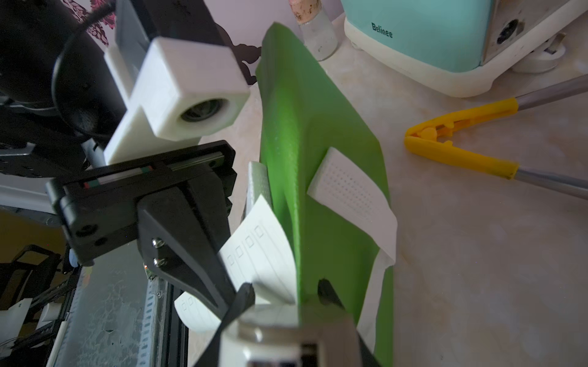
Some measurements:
> Should the end effector go left or right so it's aligned with the receipt at column 258, row 254?
Going by the photo, left.
